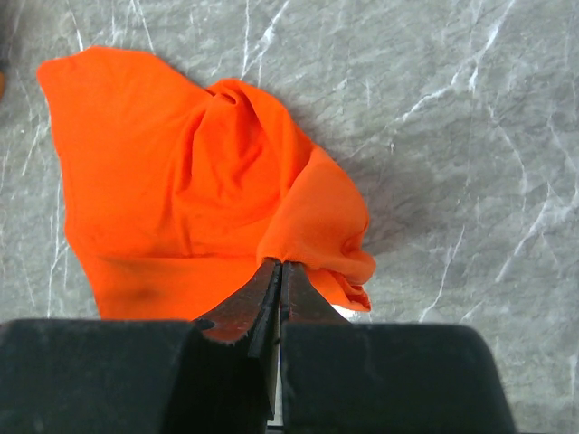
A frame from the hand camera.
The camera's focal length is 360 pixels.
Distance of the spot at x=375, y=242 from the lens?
35.7 centimetres.
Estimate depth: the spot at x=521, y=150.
31.2 centimetres.
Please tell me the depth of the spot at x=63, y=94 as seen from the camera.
47.9 centimetres.
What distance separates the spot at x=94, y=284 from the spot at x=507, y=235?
49.3 centimetres.
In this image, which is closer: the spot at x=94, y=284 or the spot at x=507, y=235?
The spot at x=507, y=235.
